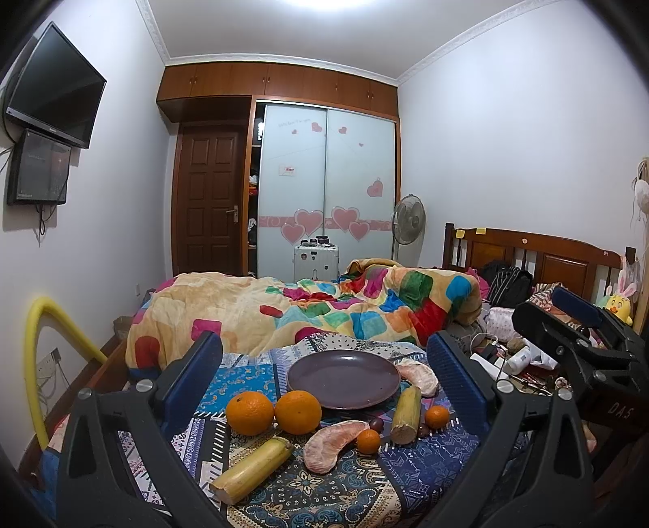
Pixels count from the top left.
Which one is less deep in the scene, the surface at [137, 142] or the surface at [195, 196]? Use a full sentence. Answer: From the camera's viewpoint, the closer of the surface at [137, 142] and the surface at [195, 196] is the surface at [137, 142].
Which one is less deep in the scene, the surface at [398, 117] or the surface at [278, 466]? Use a full sentence. Answer: From the camera's viewpoint, the closer of the surface at [398, 117] and the surface at [278, 466] is the surface at [278, 466].
How far back from the lens is the surface at [317, 220]? Use a full sentence. Answer: In this image, the depth of the surface at [317, 220] is roughly 232 centimetres.
Give the depth of the surface at [209, 215] relative to the camera. Use a full sentence. Answer: In this image, the depth of the surface at [209, 215] is roughly 256 centimetres.
